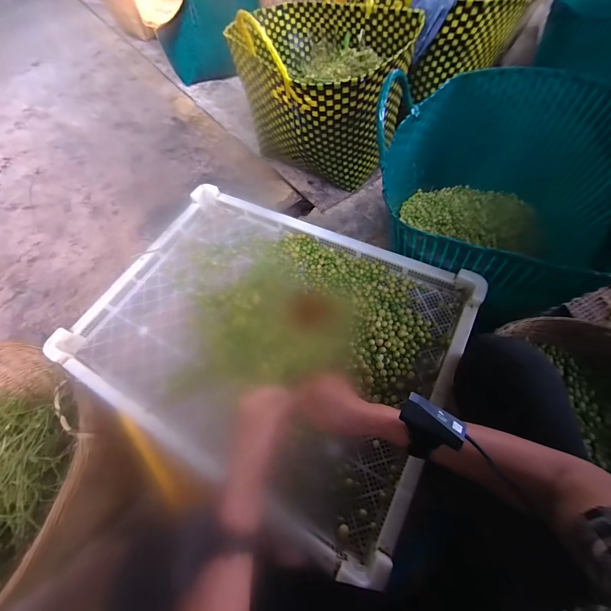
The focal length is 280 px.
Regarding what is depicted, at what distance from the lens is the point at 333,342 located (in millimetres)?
582

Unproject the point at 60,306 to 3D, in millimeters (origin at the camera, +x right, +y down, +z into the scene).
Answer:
(-898, 4, 1037)

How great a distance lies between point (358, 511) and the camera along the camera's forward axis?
447mm

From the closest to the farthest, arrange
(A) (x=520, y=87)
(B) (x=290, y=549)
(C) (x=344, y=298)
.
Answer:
(B) (x=290, y=549), (C) (x=344, y=298), (A) (x=520, y=87)

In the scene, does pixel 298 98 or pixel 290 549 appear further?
pixel 298 98

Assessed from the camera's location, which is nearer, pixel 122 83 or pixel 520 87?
pixel 520 87

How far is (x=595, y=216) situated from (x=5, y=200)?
228.5 centimetres

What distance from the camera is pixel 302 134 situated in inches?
35.72

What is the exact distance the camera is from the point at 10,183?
1.43 m

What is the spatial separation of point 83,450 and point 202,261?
47.4 cm

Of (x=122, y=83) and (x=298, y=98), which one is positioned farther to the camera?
(x=122, y=83)

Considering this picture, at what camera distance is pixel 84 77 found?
179.1 centimetres

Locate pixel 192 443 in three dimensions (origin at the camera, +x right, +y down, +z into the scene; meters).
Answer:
(-0.219, 0.267, 0.547)

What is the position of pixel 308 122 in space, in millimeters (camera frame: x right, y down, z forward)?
(10, -551, 852)

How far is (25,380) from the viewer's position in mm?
764

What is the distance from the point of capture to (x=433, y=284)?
61.9cm

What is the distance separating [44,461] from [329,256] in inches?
29.39

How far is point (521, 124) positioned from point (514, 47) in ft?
3.27

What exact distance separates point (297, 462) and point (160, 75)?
216.1 centimetres

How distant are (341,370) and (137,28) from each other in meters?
2.41

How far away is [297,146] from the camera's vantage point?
97.3 cm

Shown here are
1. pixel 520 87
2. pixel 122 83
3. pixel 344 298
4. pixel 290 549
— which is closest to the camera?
pixel 290 549

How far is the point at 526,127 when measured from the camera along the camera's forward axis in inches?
30.78
